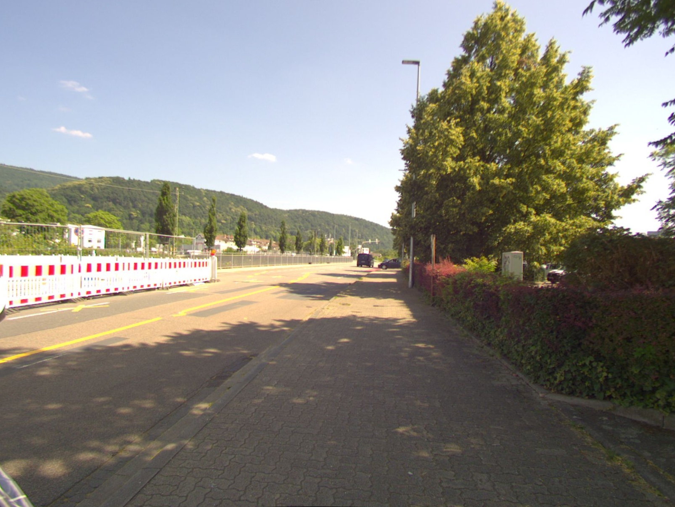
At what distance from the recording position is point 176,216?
29.6m

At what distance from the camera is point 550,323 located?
462cm

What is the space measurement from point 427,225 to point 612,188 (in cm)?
834

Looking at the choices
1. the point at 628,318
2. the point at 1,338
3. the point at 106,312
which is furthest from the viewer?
the point at 106,312

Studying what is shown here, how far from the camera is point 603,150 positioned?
56.4ft

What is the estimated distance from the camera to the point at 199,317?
30.9ft

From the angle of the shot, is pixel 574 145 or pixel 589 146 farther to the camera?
pixel 589 146

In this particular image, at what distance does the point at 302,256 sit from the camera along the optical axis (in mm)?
59839

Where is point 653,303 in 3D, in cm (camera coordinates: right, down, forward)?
(279, 43, 387)

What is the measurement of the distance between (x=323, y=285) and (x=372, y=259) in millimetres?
38509

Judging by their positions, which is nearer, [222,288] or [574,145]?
[574,145]

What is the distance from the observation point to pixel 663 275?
4.36 meters

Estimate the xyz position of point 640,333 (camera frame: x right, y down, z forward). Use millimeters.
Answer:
(2698, 696, 3905)

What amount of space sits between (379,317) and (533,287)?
4760mm

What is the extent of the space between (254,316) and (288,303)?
3013 mm

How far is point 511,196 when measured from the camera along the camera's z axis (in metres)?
14.6

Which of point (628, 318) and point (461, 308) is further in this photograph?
point (461, 308)

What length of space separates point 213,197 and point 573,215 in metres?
27.9

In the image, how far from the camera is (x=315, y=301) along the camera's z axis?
14.2m

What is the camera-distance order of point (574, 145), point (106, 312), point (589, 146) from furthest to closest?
point (589, 146)
point (574, 145)
point (106, 312)

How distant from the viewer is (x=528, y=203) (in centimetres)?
1685

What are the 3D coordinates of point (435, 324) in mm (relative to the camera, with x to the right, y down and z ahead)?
(2119, 1505, 9266)

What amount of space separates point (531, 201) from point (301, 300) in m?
8.72
